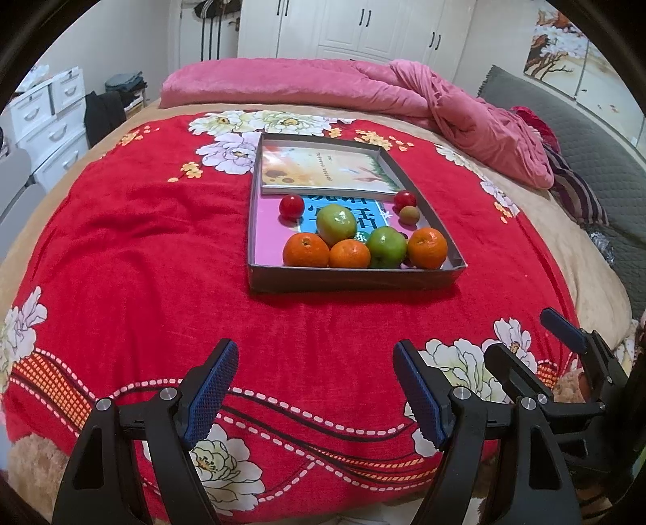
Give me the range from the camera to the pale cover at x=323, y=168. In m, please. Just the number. 0.357
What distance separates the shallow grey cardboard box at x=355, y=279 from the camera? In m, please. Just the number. 0.219
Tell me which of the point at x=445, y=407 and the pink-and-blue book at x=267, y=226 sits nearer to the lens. point at x=445, y=407
